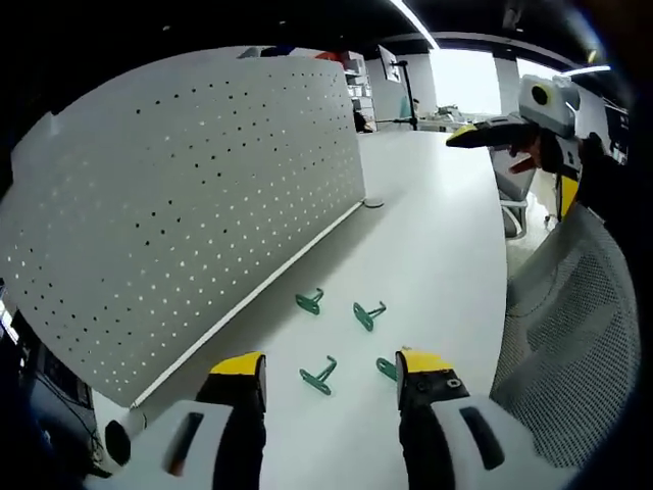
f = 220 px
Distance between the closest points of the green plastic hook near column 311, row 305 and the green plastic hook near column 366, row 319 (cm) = 4.8
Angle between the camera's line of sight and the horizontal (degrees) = 34
